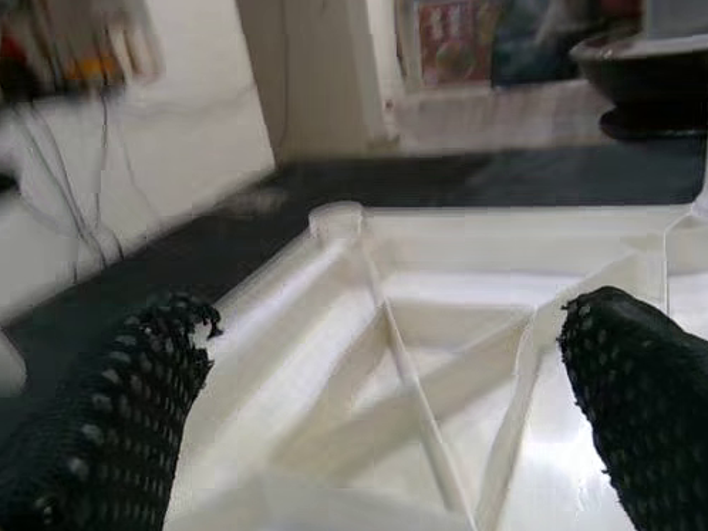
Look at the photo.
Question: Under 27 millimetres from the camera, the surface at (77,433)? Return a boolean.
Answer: False

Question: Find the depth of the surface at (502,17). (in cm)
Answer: About 118.1 centimetres

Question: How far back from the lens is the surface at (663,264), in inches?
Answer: About 15.3 inches

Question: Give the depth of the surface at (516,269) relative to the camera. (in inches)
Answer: About 18.1 inches

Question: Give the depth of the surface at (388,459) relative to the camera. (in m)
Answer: About 0.289 metres

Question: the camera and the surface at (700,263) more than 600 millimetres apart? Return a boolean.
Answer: False

